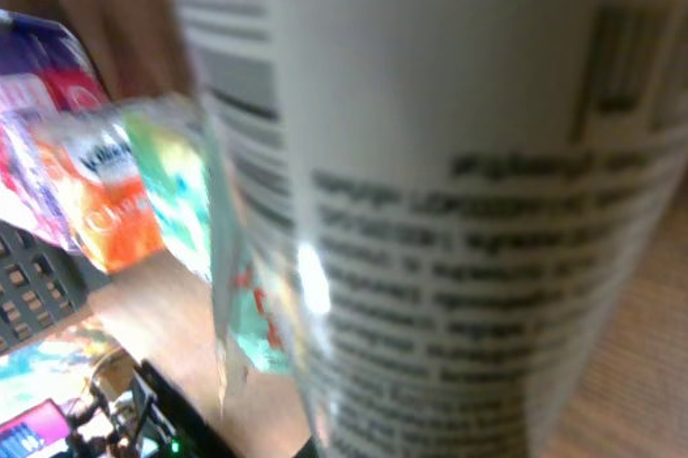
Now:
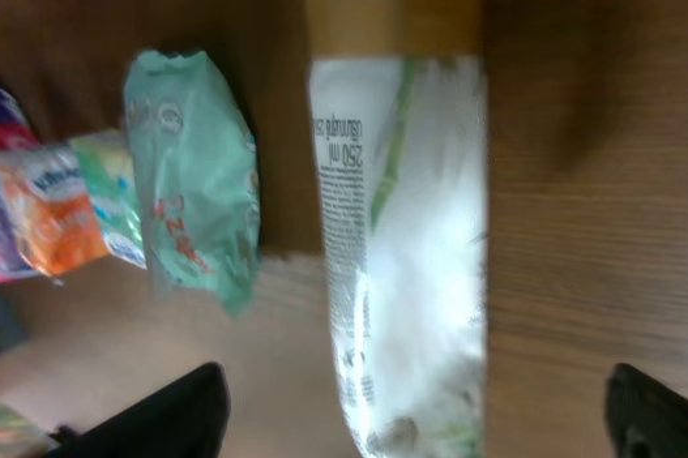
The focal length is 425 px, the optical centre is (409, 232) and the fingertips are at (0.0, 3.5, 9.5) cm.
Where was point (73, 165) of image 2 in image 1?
[127, 139]
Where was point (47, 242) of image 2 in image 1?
[101, 233]
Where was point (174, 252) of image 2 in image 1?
[260, 339]
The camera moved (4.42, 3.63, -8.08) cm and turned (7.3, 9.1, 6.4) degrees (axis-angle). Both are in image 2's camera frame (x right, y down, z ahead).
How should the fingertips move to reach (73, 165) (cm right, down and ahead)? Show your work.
Match in image 1: (127, 139)
Lens distortion: small
Corrected for the turn = (127, 139) rotated by (-7.3, -9.1, -6.4) degrees = (16, 225)
Parallax in y = 225 - 165 = 60 px
Pixels from centre = 225 - 232 = -7 px
Depth = (focal length * move down - pixels from centre * move ahead) / parallax = (425 * 3.63 - (-7) * (-8.08)) / 60 = (1542.75 - 56.56) / 60 = 1486.19 / 60 = 24.8 cm
Right of the camera ≈ -19.9 cm
Down from the camera ≈ -4.0 cm
Offset = (right, down, depth) - fingertips = (-19.9, -4.0, 24.8) - (0.0, 3.5, 9.5) = (-19.9, -7.5, 15.3) cm
Is that point where the fingertips would close? no
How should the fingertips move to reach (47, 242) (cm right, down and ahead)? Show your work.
Match in image 1: (101, 233)
Lens distortion: small
Corrected for the turn = (101, 233) rotated by (-7.3, -9.1, -6.4) degrees = (-17, 336)
Parallax in y = 336 - 242 = 94 px
Pixels from centre = 336 - 232 = 104 px
Depth = (focal length * move down - pixels from centre * move ahead) / parallax = (425 * 3.63 - 104 * (-8.08)) / 94 = (1542.75 - (-840.32)) / 94 = 2383.07 / 94 = 25.4 cm
Right of the camera ≈ -22.0 cm
Down from the camera ≈ 0.6 cm
Offset = (right, down, depth) - fingertips = (-22.0, 0.6, 25.4) - (0.0, 3.5, 9.5) = (-22.0, -2.9, 15.9) cm
Is that point where the fingertips would close? no
